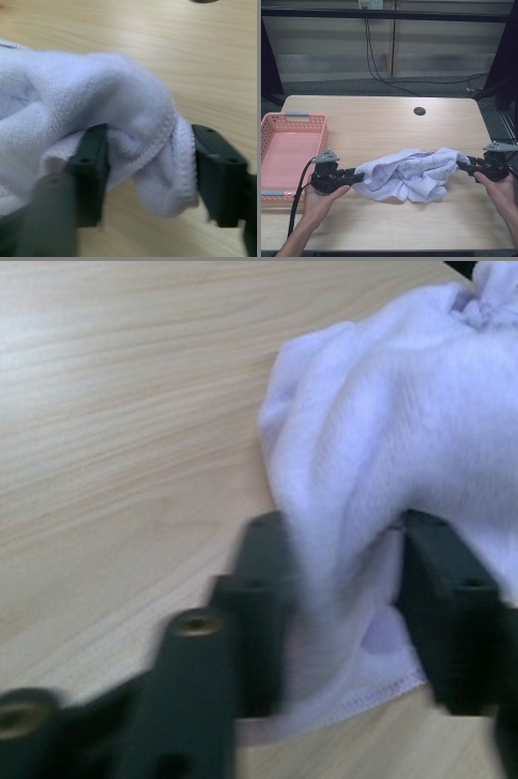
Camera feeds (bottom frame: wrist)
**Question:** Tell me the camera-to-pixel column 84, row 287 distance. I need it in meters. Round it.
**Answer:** 0.28

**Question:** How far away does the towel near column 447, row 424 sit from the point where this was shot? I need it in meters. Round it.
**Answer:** 0.09

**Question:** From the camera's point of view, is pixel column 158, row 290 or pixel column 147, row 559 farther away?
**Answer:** pixel column 158, row 290

